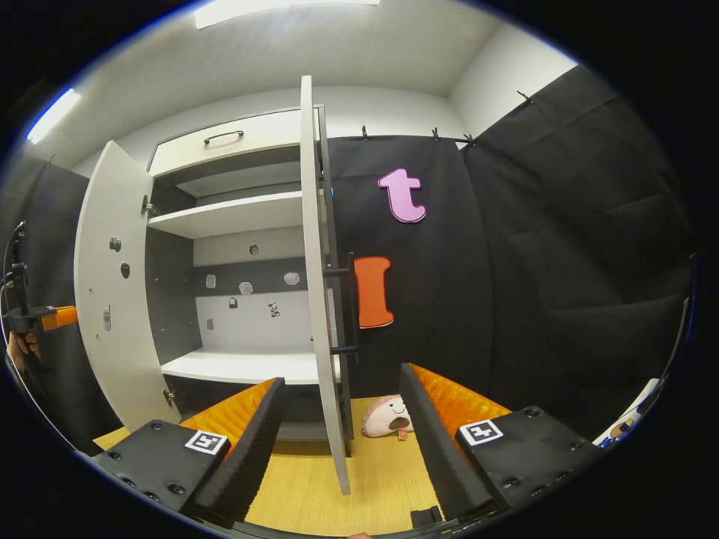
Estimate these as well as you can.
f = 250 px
How far is the white shoe cabinet at 231,213 from where the picture was taken? roughly 0.478 metres
If I'm looking through this camera, how far away is point 186,207? roughly 0.593 metres
Along the viewing direction, how far away is the round plush toy at 386,415? roughly 0.531 metres
Which one is closer up, point 280,263 or point 413,260? point 280,263
Tell me how far into the scene point 406,337 sits, measured from the camera. roughly 0.864 metres
